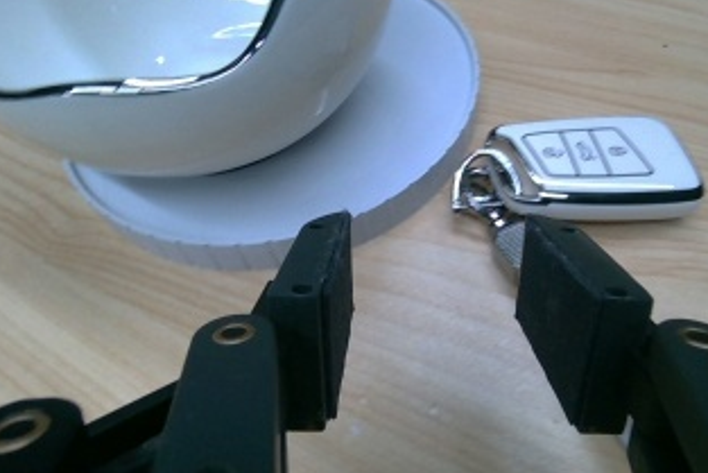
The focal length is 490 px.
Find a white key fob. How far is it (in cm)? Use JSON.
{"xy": [602, 168], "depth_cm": 15.8}
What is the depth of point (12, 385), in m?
0.148
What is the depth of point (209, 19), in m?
0.191
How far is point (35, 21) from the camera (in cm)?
16.9
